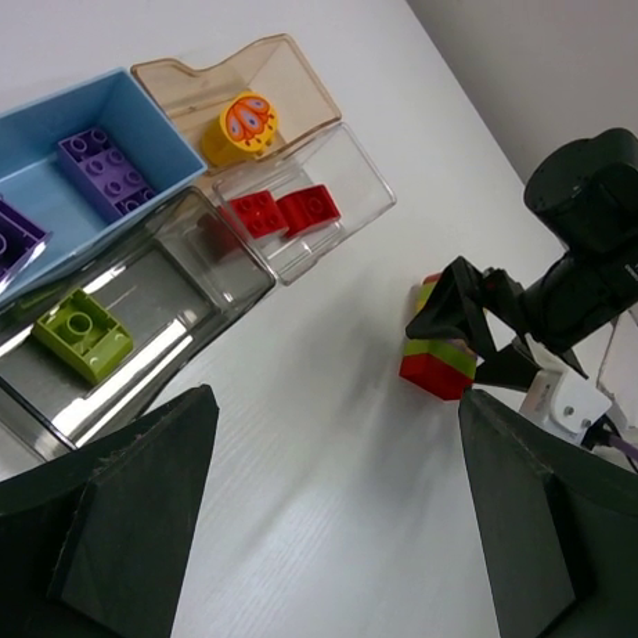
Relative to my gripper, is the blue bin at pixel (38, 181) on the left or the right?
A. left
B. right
A
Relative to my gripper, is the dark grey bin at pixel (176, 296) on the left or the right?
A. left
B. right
A
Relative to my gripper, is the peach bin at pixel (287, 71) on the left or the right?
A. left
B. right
A
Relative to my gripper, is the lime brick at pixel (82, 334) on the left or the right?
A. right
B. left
B
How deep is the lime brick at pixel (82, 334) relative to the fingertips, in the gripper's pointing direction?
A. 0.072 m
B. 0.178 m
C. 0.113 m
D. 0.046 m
C
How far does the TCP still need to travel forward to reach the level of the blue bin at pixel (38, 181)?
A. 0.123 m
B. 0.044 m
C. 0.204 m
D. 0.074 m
C
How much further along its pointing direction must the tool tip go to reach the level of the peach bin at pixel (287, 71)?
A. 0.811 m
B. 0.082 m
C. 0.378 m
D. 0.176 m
C
